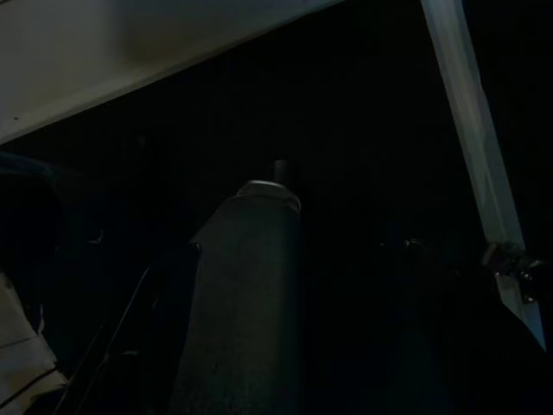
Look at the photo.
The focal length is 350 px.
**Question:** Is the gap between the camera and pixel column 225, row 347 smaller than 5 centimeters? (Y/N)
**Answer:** N

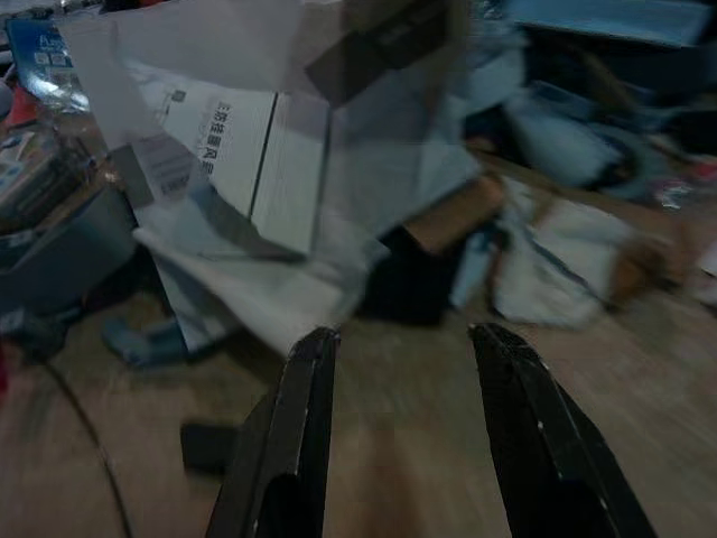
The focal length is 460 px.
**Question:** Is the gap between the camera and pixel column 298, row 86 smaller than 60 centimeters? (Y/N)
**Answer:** Y

